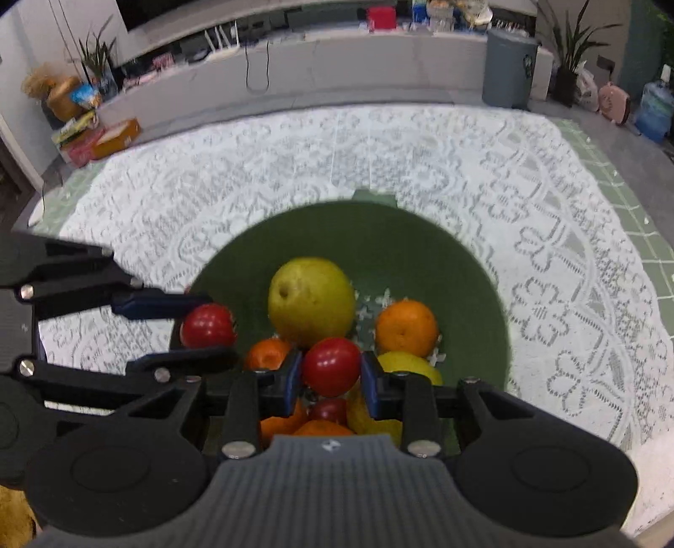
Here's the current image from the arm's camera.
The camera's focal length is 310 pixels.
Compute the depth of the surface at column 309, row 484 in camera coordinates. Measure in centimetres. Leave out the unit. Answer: 4.3
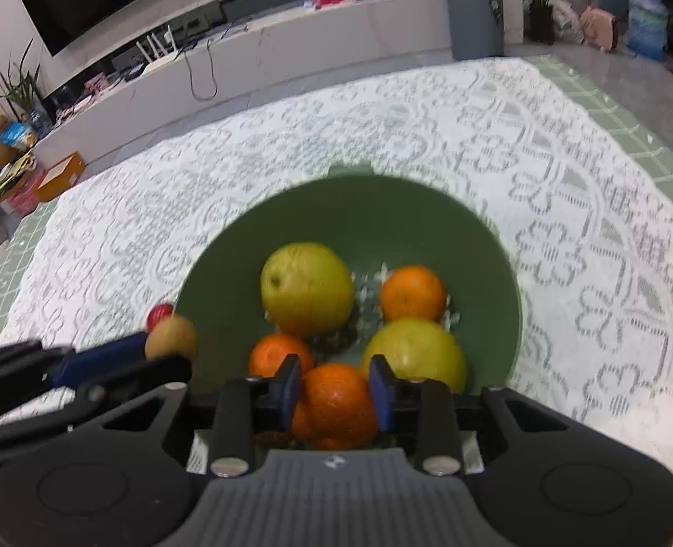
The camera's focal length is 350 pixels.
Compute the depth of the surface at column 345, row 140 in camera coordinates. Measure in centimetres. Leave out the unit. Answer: 40.8
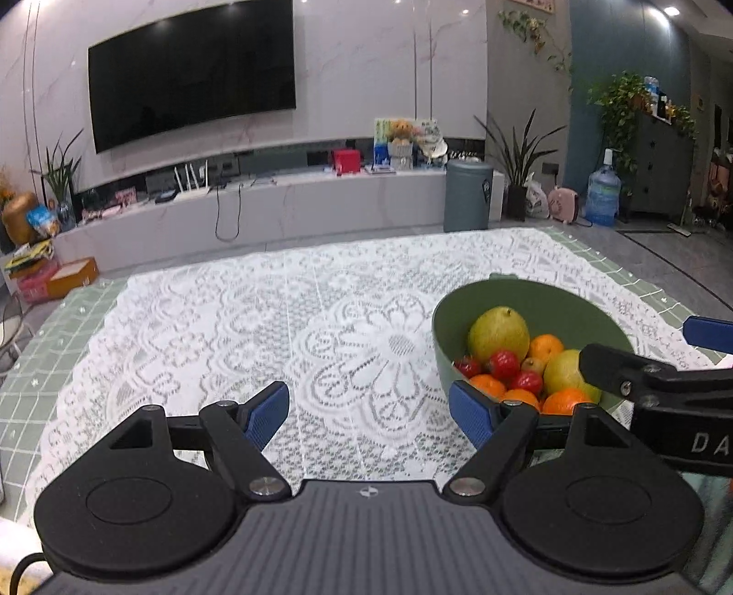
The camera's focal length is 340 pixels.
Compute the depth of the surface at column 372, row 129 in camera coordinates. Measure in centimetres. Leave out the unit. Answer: 180.9
